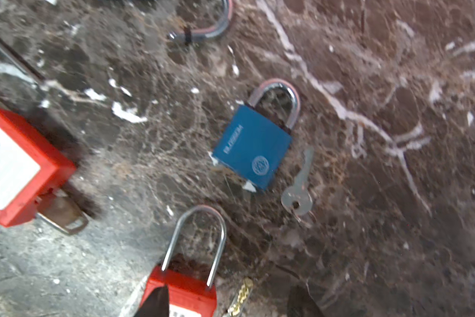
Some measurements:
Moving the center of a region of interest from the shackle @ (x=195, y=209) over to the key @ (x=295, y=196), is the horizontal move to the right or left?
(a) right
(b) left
(a)
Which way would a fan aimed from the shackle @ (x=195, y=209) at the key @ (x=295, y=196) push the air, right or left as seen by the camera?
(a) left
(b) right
(b)
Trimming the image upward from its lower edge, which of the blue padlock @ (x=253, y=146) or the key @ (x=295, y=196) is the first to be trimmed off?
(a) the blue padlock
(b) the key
(b)
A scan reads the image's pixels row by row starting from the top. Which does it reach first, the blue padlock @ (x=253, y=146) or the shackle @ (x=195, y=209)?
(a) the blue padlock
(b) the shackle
(a)
